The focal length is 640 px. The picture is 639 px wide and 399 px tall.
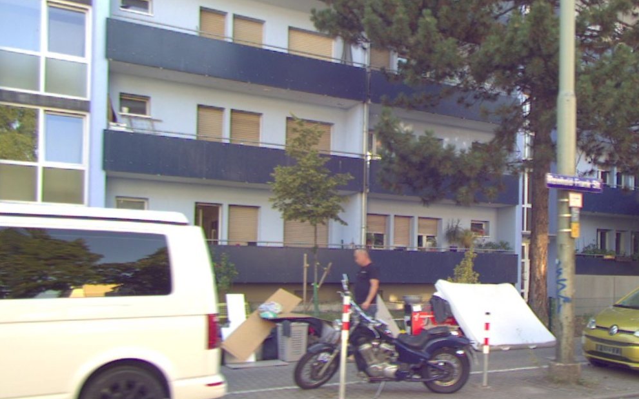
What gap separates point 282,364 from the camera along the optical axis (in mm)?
9112

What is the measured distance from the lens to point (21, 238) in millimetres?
5492

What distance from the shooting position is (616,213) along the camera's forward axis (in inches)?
1036

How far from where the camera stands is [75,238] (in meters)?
5.66

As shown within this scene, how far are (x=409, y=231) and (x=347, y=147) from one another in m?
3.73

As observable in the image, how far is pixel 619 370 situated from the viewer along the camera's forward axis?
8.85m

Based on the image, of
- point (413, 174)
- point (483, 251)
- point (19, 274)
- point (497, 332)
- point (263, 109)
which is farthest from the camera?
point (483, 251)

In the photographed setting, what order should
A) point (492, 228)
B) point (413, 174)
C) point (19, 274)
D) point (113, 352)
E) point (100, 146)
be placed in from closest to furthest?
point (19, 274) → point (113, 352) → point (413, 174) → point (100, 146) → point (492, 228)

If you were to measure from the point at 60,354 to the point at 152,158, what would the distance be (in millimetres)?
12538

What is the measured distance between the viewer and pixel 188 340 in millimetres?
5896

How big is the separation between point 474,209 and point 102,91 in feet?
42.4

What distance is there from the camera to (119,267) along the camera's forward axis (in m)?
5.75

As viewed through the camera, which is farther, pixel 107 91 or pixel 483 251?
pixel 483 251

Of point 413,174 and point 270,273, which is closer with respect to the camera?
point 413,174

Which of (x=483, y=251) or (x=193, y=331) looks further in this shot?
(x=483, y=251)

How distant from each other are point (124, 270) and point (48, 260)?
59 centimetres

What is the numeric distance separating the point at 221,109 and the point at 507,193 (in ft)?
33.8

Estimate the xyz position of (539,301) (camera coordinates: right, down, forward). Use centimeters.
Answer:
(590, 262, 1632)

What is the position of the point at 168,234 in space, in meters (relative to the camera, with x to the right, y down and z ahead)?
(-1.35, 0.32, 6.01)

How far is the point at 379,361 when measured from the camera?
7.66 m

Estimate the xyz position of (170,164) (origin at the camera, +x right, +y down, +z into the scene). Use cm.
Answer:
(-391, -88, 1776)

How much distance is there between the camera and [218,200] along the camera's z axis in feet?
64.0

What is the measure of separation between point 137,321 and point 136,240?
27.9 inches
